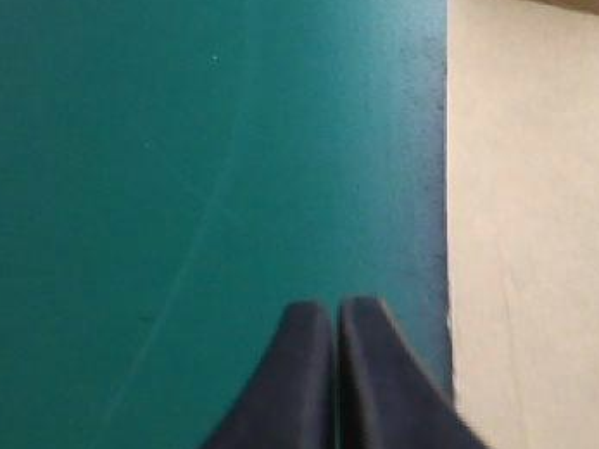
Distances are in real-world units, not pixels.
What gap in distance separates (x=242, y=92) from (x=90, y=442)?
0.20 m

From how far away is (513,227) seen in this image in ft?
1.16

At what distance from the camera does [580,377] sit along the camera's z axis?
0.995 ft

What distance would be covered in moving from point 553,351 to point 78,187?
0.23 meters

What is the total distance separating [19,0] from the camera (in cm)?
55.9

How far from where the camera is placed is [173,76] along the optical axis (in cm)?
47.1

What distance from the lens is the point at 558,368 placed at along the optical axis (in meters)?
0.31

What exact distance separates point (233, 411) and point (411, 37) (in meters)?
0.40

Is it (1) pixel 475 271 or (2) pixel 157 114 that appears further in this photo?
(2) pixel 157 114

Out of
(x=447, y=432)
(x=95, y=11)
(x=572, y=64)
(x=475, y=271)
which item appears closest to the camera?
(x=447, y=432)

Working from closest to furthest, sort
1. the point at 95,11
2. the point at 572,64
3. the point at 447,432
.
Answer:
1. the point at 447,432
2. the point at 572,64
3. the point at 95,11

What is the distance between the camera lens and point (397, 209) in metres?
0.37

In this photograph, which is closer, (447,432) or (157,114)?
(447,432)

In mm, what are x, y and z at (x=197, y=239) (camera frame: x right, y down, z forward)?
(-45, 6, 381)

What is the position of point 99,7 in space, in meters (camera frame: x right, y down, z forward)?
(-0.127, -0.138, 0.537)

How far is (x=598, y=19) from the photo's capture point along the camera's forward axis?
0.44 m

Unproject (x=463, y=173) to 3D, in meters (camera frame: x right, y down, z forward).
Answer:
(0.074, -0.023, 0.381)

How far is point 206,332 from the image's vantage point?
0.34 meters

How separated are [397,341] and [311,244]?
0.872 ft

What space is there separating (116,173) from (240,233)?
8.2cm

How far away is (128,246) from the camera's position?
0.39 meters

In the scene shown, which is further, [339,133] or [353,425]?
[339,133]

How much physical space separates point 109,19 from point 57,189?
0.497 ft
